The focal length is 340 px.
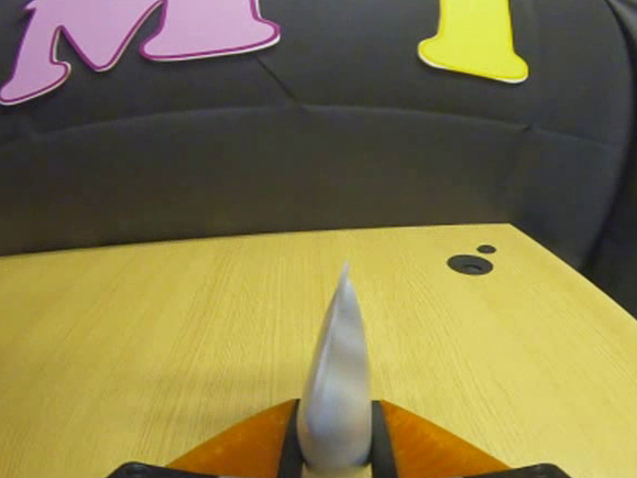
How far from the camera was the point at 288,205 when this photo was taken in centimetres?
49.7

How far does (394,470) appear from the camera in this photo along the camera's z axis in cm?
7.4

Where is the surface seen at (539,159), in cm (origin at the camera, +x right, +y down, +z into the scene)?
(37.7, -17.9, 46.4)

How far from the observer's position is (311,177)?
471 mm

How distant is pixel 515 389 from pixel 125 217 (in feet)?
1.860

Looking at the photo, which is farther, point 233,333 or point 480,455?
point 233,333

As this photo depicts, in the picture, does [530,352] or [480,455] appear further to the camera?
[530,352]

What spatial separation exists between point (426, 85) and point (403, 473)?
18.55 inches

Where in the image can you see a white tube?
(338, 376)

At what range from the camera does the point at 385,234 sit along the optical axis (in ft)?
1.683

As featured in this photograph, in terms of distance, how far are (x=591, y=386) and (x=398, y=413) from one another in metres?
0.226

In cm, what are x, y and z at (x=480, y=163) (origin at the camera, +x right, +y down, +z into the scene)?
(25.2, -14.7, 47.2)

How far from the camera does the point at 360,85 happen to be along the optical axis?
39.0 cm

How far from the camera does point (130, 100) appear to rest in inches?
13.91

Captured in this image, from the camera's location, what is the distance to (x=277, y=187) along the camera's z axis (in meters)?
0.476

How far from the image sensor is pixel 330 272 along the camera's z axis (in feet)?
1.302

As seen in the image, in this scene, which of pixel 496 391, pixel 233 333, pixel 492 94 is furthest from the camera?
pixel 492 94

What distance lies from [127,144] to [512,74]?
576 mm
